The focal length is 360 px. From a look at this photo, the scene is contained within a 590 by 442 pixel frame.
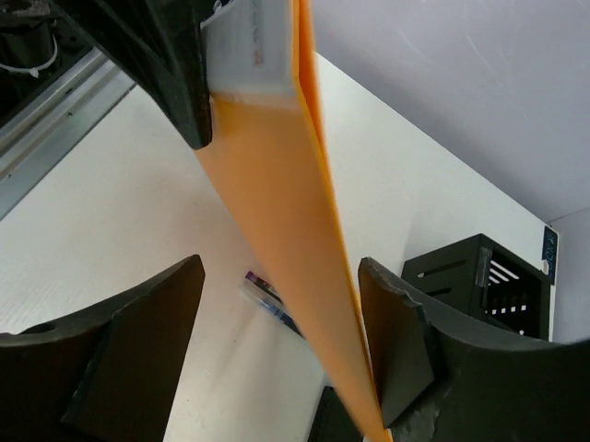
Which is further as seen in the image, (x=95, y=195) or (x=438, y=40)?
(x=438, y=40)

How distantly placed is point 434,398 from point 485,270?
0.336 m

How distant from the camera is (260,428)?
35.6cm

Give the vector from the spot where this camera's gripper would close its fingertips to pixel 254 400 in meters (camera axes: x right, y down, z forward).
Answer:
(-0.034, 0.159, 0.213)

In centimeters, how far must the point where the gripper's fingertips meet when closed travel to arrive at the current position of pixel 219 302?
25.1

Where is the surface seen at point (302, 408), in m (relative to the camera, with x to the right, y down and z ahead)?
(0.008, 0.192, 0.378)

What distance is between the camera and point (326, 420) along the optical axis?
363 millimetres

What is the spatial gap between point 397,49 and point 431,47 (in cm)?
4.9

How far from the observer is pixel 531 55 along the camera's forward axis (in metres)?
0.472

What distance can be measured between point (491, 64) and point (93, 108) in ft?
1.711

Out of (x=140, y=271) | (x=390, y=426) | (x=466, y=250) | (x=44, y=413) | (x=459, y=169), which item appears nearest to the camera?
(x=44, y=413)

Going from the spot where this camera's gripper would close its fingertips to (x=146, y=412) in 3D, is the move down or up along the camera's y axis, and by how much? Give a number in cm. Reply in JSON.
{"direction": "down", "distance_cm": 3.4}

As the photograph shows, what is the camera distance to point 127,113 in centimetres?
40.8

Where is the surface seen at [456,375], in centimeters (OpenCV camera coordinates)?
(2.9, 2.6, 6.3)

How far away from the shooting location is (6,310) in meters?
0.307

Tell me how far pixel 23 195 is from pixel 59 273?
86mm

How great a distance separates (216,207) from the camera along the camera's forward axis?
0.413 m

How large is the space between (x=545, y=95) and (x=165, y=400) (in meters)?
0.607

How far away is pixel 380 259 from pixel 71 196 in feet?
1.199

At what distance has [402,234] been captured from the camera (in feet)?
1.672

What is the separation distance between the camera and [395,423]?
0.101 meters

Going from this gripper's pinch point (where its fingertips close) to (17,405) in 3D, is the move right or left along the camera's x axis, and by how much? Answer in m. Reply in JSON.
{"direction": "left", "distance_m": 0.038}

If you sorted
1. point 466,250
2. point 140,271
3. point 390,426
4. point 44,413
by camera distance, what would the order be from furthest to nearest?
point 466,250 → point 140,271 → point 390,426 → point 44,413

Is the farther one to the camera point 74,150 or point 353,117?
point 353,117

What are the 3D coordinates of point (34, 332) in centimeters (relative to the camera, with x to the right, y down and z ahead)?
(-5.3, 2.2, 7.3)

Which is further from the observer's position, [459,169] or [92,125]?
[459,169]

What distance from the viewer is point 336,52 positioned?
1.912 ft
